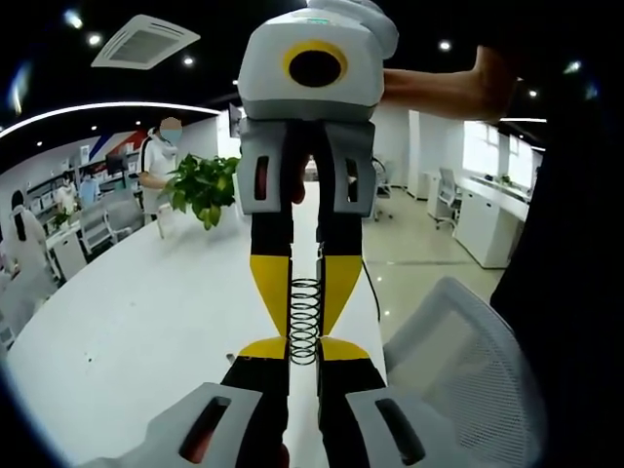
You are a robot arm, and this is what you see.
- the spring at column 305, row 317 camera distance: 0.112 m
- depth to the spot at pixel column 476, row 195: 1.763 m
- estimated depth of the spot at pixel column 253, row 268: 0.102 m
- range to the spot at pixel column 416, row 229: 2.717 m
